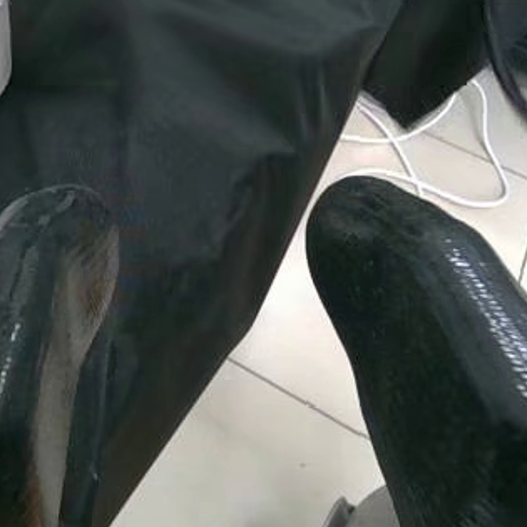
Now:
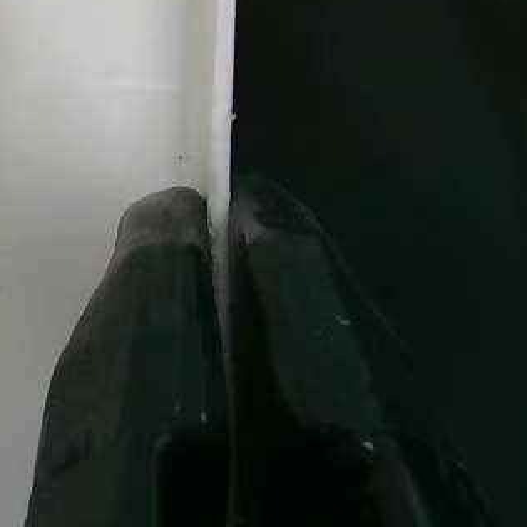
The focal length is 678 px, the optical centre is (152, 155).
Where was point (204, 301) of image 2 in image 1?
on the gripper
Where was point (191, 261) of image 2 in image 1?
on the gripper
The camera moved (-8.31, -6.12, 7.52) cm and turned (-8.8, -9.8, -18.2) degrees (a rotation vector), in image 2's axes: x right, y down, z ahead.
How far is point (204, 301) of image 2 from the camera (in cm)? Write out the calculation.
Match in image 1: it moves with the camera, so can't triangulate
Depth ≈ 6.6 cm
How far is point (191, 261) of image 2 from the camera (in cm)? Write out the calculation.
Match in image 1: it moves with the camera, so can't triangulate
Depth ≈ 7.0 cm
